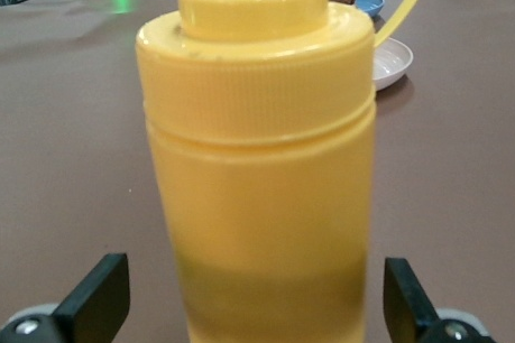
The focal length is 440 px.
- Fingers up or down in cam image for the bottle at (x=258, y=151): up
